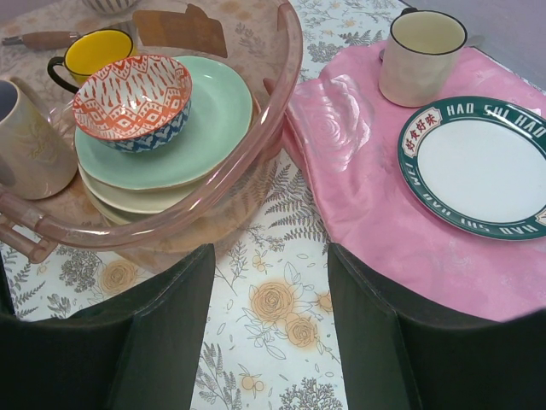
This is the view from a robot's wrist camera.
Of the pink cloth @ [342, 144] and the blue-rimmed plate @ [473, 151], the object closer to the gripper's fingertips is the pink cloth.
The side of the image the yellow mug must move toward to reach the pink cloth @ [342, 144] is the right.
Considering only the image's vertical axis, the way the yellow mug lies from the pink cloth @ [342, 144] is up.
